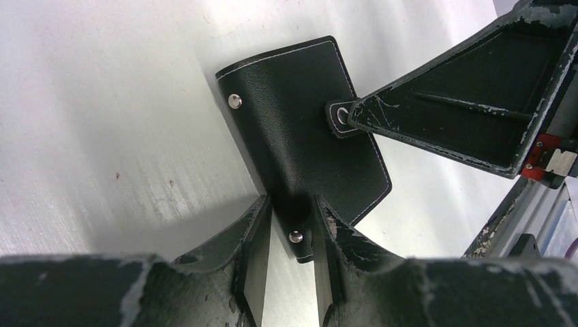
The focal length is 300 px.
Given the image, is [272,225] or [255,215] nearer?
[255,215]

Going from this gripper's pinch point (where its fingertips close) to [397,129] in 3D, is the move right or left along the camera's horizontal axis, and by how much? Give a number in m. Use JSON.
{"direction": "right", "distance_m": 0.053}

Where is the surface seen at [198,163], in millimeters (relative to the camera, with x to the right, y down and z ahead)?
(-44, 0, 136)

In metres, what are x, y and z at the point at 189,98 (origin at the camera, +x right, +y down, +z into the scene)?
(-0.048, -0.031, 0.137)

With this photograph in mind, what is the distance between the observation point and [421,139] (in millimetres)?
139

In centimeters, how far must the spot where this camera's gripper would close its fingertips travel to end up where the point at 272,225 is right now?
1.8

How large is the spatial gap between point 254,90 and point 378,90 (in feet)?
0.207

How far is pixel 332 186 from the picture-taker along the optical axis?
0.539 feet

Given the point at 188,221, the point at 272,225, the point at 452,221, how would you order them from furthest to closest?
the point at 452,221 > the point at 272,225 > the point at 188,221

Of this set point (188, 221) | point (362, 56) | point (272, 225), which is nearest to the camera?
point (188, 221)

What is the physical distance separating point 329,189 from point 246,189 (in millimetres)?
46

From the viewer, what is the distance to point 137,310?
3.0cm

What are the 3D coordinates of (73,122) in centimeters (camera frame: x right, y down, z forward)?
(-8.3, -1.6, 11.0)

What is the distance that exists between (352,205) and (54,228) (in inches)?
5.41

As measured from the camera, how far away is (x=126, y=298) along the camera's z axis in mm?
31

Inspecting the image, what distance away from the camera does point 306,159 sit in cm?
15.5

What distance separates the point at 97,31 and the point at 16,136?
50 mm

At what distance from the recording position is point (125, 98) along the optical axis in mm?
121

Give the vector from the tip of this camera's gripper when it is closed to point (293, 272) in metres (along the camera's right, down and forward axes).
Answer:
(0.002, 0.040, 0.011)

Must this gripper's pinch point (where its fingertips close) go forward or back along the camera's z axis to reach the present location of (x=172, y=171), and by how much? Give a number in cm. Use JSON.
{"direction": "back", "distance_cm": 2.0}

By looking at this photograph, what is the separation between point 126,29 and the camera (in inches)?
4.90

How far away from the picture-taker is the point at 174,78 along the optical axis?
0.439 feet

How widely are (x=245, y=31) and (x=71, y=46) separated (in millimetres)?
80

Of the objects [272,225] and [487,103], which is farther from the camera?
[272,225]

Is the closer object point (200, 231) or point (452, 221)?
point (200, 231)

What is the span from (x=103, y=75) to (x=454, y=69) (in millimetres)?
150

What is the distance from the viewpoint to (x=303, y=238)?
0.154 meters
